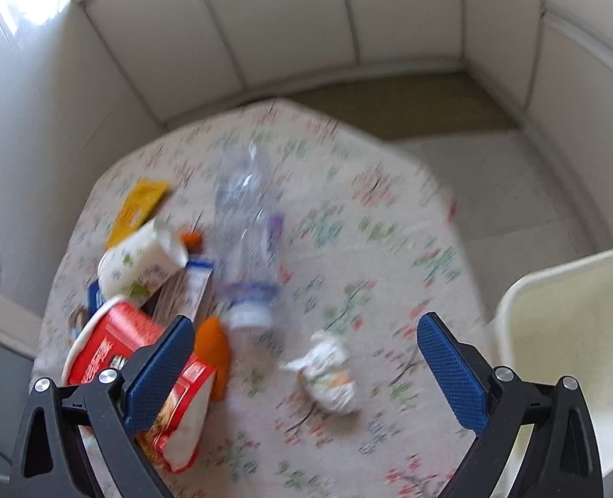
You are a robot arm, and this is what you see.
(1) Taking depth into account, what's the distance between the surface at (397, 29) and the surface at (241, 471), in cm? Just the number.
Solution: 105.5
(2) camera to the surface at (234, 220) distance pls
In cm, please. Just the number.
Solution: 22.5
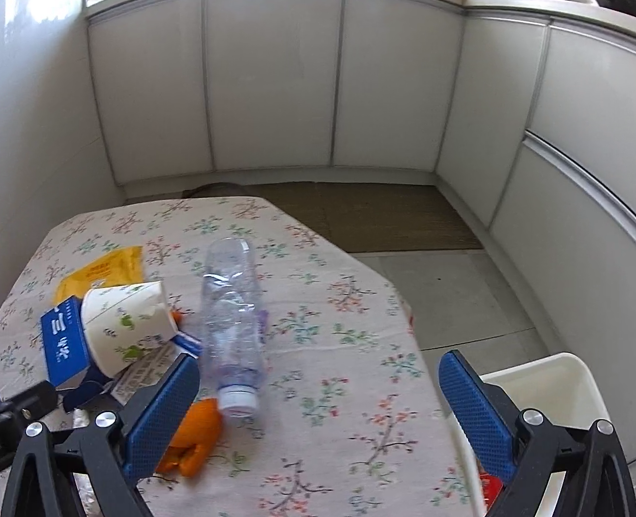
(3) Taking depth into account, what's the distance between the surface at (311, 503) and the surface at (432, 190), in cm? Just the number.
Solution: 111.8
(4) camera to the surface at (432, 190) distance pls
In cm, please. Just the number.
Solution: 108.7
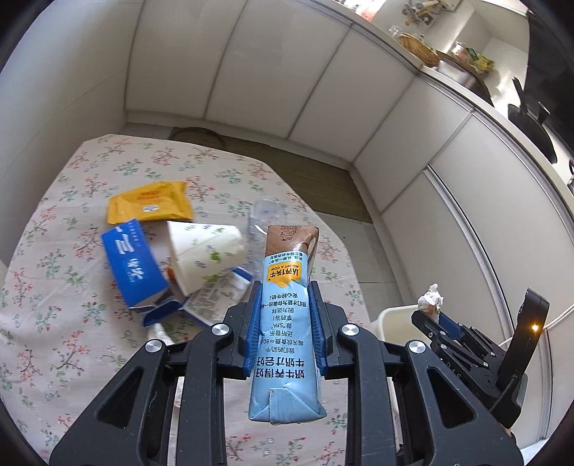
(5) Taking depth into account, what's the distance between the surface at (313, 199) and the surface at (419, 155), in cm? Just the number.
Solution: 49.4
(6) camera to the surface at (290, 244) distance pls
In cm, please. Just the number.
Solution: 12.4
